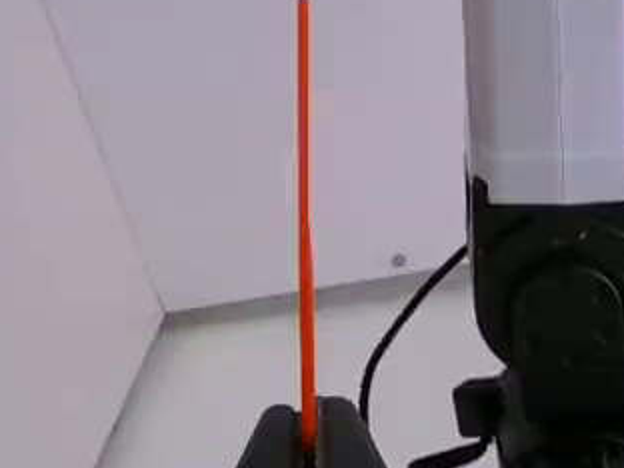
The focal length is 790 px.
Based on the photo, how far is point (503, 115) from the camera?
24.4 centimetres

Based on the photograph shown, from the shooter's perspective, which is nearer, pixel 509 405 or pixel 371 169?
pixel 509 405

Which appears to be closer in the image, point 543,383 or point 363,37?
point 543,383

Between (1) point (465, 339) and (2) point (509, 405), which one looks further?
(1) point (465, 339)

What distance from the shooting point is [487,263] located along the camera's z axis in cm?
25.8

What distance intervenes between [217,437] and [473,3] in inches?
26.18

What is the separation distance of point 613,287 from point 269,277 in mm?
729

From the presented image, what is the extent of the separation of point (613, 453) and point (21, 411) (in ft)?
1.771

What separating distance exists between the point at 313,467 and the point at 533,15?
0.186 meters

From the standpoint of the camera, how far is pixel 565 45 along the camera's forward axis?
0.233m

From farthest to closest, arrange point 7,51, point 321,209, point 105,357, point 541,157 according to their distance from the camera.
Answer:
point 321,209 → point 105,357 → point 7,51 → point 541,157

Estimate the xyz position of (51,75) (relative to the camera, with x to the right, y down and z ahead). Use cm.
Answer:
(-27.2, -16.6, 80.2)

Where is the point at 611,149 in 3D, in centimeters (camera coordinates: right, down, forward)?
(9.3, -2.7, 24.2)

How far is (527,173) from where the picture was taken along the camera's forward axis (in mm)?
248

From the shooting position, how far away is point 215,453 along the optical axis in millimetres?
807

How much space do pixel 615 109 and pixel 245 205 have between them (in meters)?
0.698

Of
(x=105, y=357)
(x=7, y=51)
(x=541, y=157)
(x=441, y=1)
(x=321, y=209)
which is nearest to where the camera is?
(x=541, y=157)

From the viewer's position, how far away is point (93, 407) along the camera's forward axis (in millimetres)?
800

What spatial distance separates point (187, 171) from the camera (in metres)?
0.897

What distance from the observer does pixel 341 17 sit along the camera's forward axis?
79.3cm

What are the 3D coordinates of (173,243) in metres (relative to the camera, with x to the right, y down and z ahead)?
(-0.167, 0.010, 0.948)

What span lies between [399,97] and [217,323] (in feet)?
1.203

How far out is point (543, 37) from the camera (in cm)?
23.3
